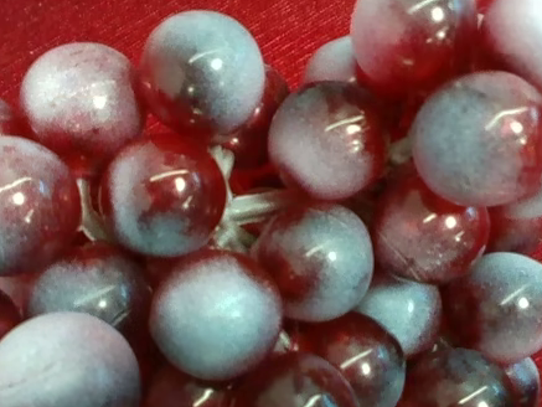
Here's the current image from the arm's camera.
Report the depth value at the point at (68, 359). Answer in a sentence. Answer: Looking through the camera, the point at (68, 359) is about 93 mm away.
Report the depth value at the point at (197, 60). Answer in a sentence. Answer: Looking through the camera, the point at (197, 60) is about 108 mm away.
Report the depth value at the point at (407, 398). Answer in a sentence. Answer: Looking through the camera, the point at (407, 398) is about 126 mm away.
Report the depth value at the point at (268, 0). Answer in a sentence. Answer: Looking through the camera, the point at (268, 0) is about 182 mm away.
